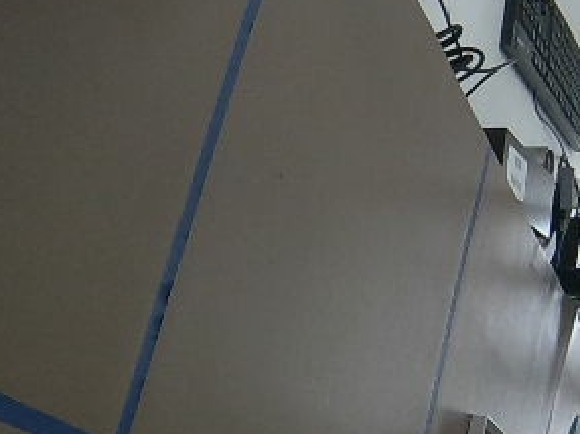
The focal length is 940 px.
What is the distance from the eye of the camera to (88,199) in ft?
1.33

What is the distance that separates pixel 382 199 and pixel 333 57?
0.12 metres

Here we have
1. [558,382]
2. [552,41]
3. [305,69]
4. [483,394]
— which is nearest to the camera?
[305,69]

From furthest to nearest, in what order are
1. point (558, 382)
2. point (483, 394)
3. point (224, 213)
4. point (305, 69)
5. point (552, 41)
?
point (552, 41) → point (558, 382) → point (483, 394) → point (305, 69) → point (224, 213)

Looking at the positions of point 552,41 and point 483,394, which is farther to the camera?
point 552,41

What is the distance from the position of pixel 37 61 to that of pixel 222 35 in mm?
137

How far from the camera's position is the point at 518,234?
0.99 m

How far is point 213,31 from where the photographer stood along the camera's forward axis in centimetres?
48.7

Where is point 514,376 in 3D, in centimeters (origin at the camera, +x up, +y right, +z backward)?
(-16.9, 23.8, -100.5)

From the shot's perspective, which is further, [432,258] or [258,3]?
[432,258]

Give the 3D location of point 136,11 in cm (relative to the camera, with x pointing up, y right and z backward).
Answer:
(9.4, -7.0, -43.3)

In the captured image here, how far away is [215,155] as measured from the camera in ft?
1.62

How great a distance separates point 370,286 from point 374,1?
0.648 feet

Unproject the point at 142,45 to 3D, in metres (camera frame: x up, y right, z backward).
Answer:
(0.079, -0.068, -0.436)

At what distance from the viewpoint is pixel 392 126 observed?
0.69 m

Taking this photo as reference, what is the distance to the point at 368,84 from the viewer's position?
653 millimetres

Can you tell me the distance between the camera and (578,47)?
162.5 cm

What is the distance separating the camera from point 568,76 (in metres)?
1.50

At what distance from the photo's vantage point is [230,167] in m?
0.51

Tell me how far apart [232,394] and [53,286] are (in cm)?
15.8

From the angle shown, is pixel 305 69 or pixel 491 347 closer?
pixel 305 69

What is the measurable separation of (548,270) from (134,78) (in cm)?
77.5

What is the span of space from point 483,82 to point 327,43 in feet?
2.11
